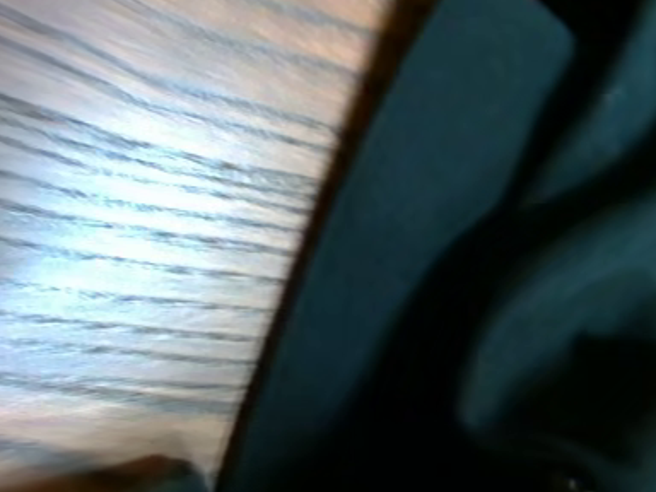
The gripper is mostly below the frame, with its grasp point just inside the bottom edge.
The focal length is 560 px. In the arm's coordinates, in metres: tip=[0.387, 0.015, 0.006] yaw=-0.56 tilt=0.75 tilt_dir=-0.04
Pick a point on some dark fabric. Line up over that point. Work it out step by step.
Dark fabric: pixel (586, 301)
Spot straight below the gripper: (303, 453)
Gap right in the image ~ 0.078 m
Gap up in the image ~ 0.026 m
Image right, in the arm's axes = (cos(yaw), sin(yaw)) = (cos(-0.56), sin(-0.56)) = (0.847, -0.531)
Image up, in the arm's axes = (-sin(yaw), cos(yaw)) = (0.531, 0.847)
Move = gap right * image right + gap up * image up = 0.078 * (0.847, -0.531) + 0.026 * (0.531, 0.847) = (0.080, -0.019) m
Target = tip + move = (0.387, 0.015) + (0.080, -0.019) = (0.467, -0.004) m
Length of the move = sqrt(0.080**2 + (-0.019)**2) = 0.082 m
Lined up to begin with (within 0.02 m)? 0.082 >= 0.02, so no
